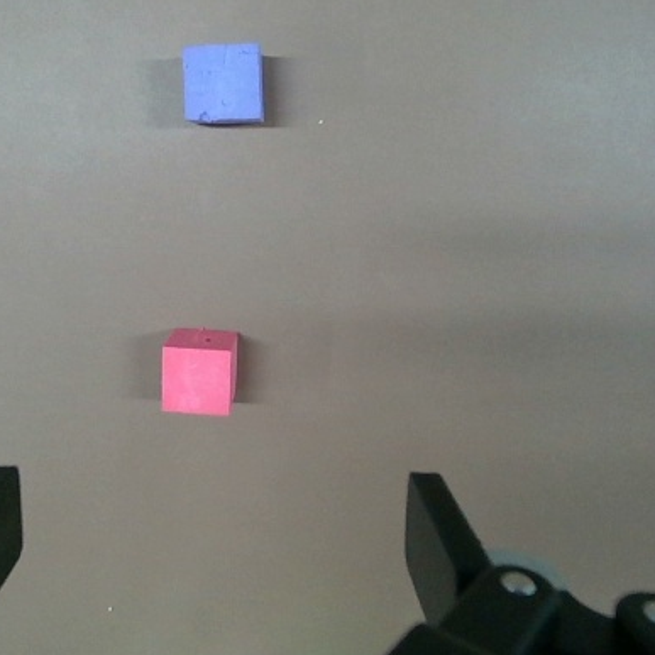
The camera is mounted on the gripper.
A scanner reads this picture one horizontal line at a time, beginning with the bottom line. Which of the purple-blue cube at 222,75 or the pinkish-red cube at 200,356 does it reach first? The pinkish-red cube
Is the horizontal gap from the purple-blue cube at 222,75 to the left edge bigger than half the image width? No
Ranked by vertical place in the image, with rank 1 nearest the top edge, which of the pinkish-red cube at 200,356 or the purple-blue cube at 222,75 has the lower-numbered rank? The purple-blue cube
